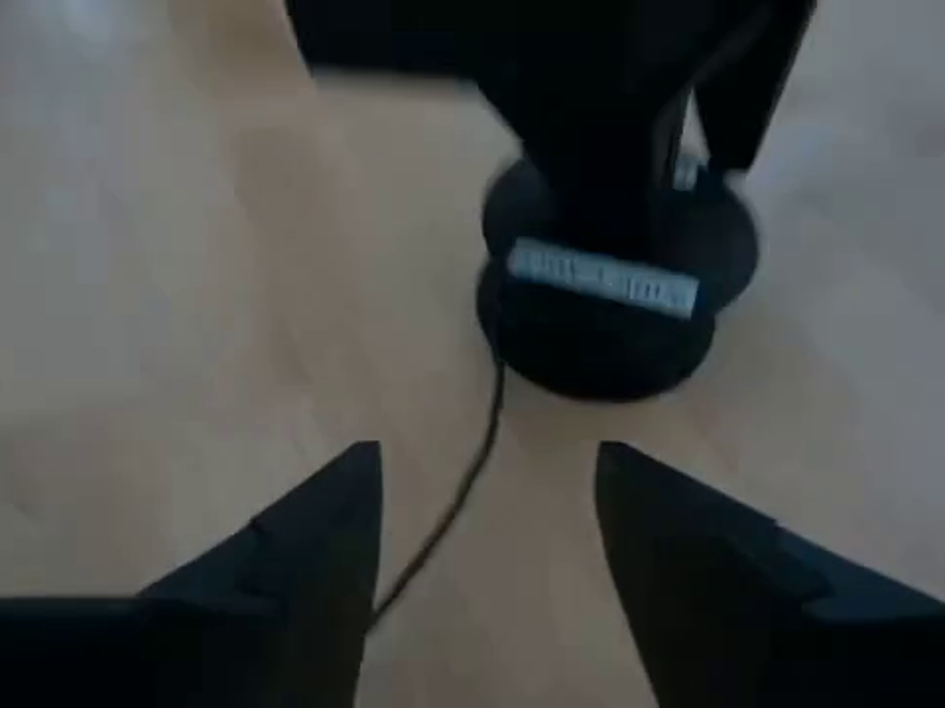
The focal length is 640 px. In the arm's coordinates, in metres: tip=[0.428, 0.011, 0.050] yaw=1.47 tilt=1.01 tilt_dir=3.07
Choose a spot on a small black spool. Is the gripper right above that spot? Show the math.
Small black spool: at (601, 351)
Spot straight below the gripper: (483, 563)
Gap right in the image ≈ 0.032 m
Gap up in the image ≈ 0.048 m
Image right, in the arm's axes = (cos(yaw), sin(yaw)) = (cos(1.47), sin(1.47)) = (0.101, 0.995)
Image up, in the arm's axes = (-sin(yaw), cos(yaw)) = (-0.995, 0.101)
Move = gap right × image right + gap up × image up = 0.032 × (0.101, 0.995) + 0.048 × (-0.995, 0.101) = (-0.045, 0.037) m
New position = tip + move = (0.428, 0.011) + (-0.045, 0.037) = (0.383, 0.048) m
Distance to move = √((-0.045)² + 0.037²) = 0.058 m
Lined up (within 0.02 m)? 0.058 ≥ 0.02, so no
